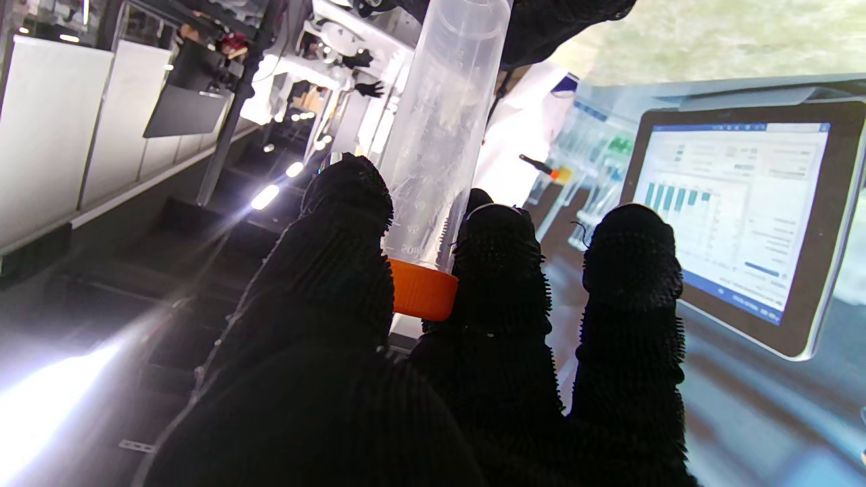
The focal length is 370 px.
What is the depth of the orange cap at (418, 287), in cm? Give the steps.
Physical size ≈ 1.6 cm
Edges: (411, 317), (424, 266)
Size in pixels = √((424 − 411)² + (317 − 266)²) = 53 px
Distance = focal length × physical size ÷ size in pixels = 370 × 1.6 ÷ 53 = 11.2 cm
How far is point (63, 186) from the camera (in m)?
2.928
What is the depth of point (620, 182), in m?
0.856
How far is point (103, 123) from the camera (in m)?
3.107
